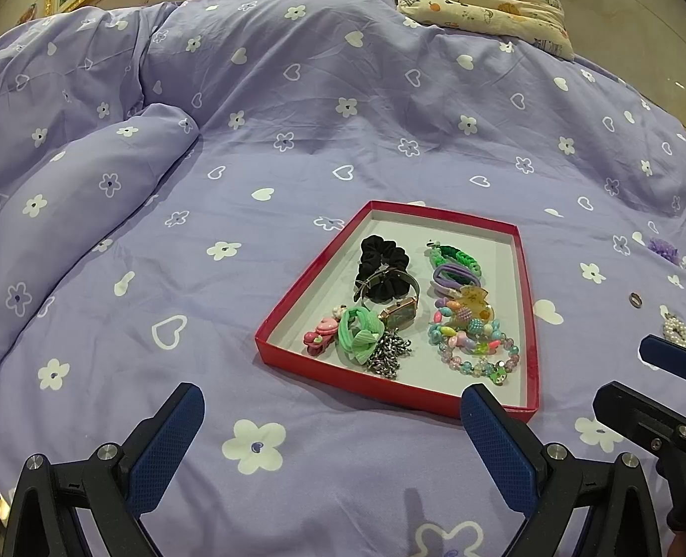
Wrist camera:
how far is the point at <87, 438> from the point at <418, 138> in real life
Roughly is fine. Answer: 0.65 m
how far is the point at <83, 316> from the point at <94, 448> in real life
Roughly is fine. Answer: 0.18 m
how far is the point at <385, 412> from the point at <380, 310> in real life
Roughly is fine. Answer: 0.11 m
closer to camera: the point at <83, 316> or the point at <191, 163>? Answer: the point at <83, 316>
